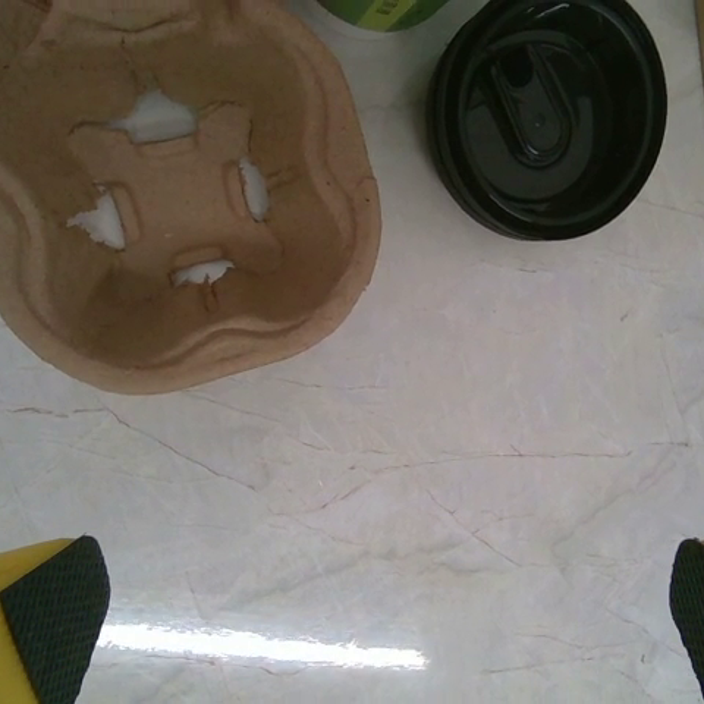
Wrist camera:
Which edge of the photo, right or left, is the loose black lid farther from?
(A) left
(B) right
A
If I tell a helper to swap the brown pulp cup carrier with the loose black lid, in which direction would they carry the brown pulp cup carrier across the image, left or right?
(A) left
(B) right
B
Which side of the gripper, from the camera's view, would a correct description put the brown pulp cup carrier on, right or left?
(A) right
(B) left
B
